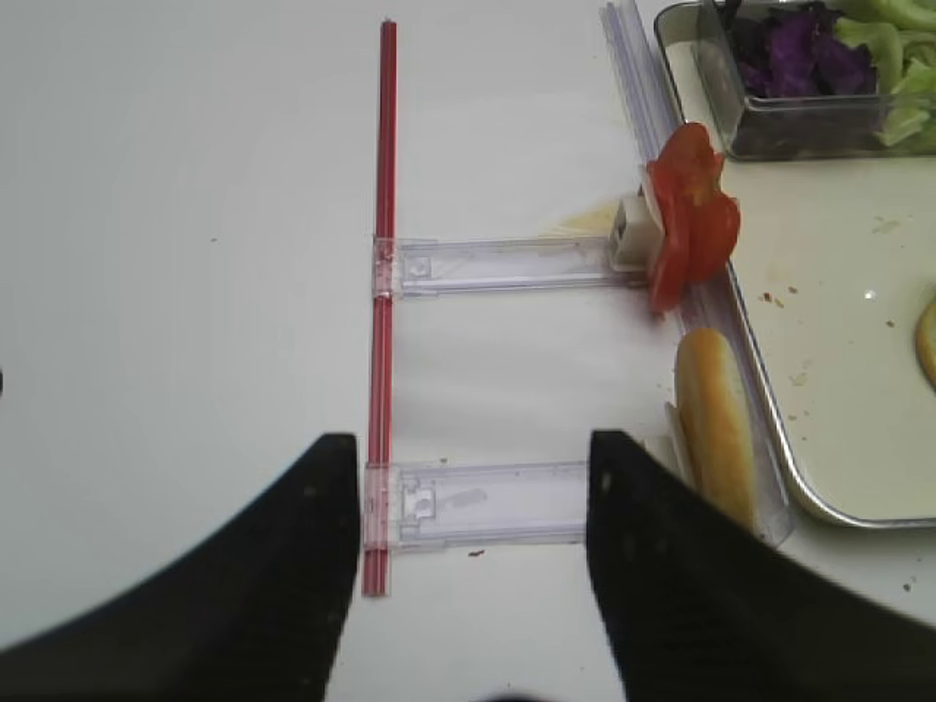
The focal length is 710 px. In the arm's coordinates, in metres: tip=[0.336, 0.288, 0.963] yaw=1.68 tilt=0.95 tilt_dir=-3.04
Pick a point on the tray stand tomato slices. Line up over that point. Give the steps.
Tray stand tomato slices: pixel (691, 220)
Where the gripper would land: (461, 663)
Offset right in the image ≈ 0.116 m
Offset up in the image ≈ 0.196 m
Image right, in the arm's axes = (cos(yaw), sin(yaw)) = (cos(1.68), sin(1.68)) = (-0.109, 0.994)
Image up, in the arm's axes = (-sin(yaw), cos(yaw)) = (-0.994, -0.109)
Move = offset right × image right + offset up × image up = 0.116 × (-0.109, 0.994) + 0.196 × (-0.994, -0.109) = (-0.207, 0.094) m
Target = tip + move = (0.336, 0.288) + (-0.207, 0.094) = (0.129, 0.382) m
Length of the move = √((-0.207)² + 0.094²) = 0.227 m
Lined up before moving (within 0.02 m)? 0.227 ≥ 0.02, so no
